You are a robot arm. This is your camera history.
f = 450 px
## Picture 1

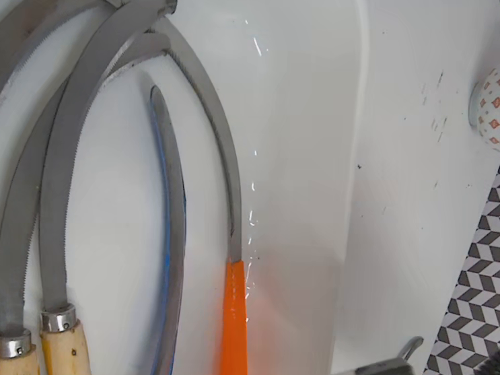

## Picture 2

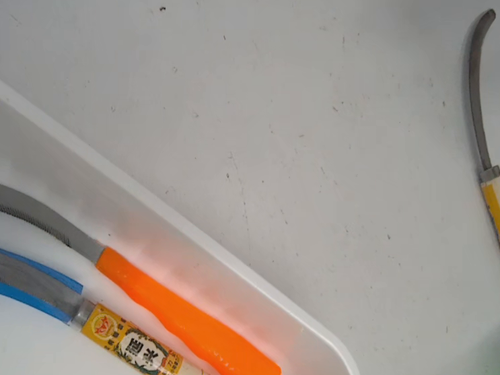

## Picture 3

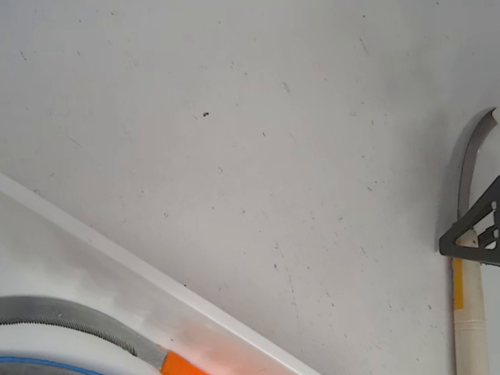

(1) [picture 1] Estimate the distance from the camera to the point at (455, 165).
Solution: approx. 65.2 cm
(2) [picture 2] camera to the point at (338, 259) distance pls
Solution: approx. 37.7 cm
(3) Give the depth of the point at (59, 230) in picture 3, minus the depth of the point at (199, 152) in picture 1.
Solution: -8.9 cm
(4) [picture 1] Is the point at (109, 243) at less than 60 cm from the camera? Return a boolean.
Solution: true
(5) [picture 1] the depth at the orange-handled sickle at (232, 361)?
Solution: approx. 32.1 cm
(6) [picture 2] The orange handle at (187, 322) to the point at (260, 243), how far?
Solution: approx. 9.1 cm
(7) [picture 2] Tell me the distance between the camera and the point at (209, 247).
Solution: approx. 24.8 cm
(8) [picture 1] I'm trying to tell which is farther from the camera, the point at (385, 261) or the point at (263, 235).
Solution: the point at (385, 261)
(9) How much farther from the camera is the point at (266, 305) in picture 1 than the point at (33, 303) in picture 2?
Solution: 7.5 cm
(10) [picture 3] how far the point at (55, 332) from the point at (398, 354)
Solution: approx. 27.3 cm
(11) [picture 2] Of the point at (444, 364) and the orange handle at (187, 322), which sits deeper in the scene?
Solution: the point at (444, 364)
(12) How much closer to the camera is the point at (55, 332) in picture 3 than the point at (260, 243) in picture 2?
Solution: 9.0 cm
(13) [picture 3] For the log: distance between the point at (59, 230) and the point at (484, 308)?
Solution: approx. 36.5 cm
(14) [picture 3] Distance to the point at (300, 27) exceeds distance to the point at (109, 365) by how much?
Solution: approx. 15.9 cm
